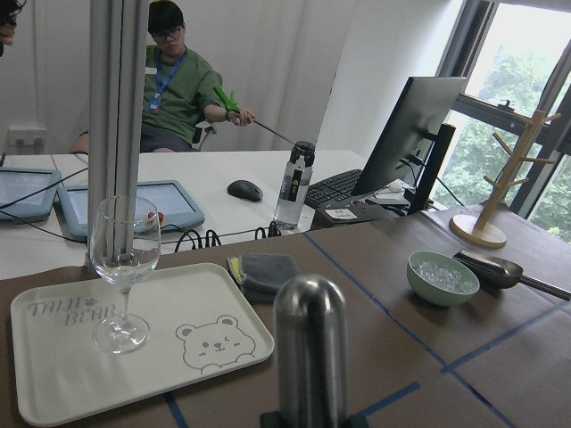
Operator: What margin of depth does the surface at [407, 150] have over the surface at [242, 395]? Give it in m. Digits only.
Robot: 0.661
Operator: For this image, determine the depth of the surface at [157, 349]. Give it in m. Digits only.
Robot: 0.547
Operator: Distance of the surface at [98, 199] relative to the surface at [319, 235]? Give it in m. Digits only.
Robot: 0.476
Operator: For this image, determine the depth of the surface at [98, 199]. Give it in m. Digits only.
Robot: 0.589
Operator: Does the surface at [319, 235] appear closer to the camera than the surface at [302, 220] in this picture? True or false?
Robot: True
Operator: Please compute the straight-line distance between the surface at [157, 349] and the surface at [407, 150]. Give it in m. Digits only.
Robot: 0.889
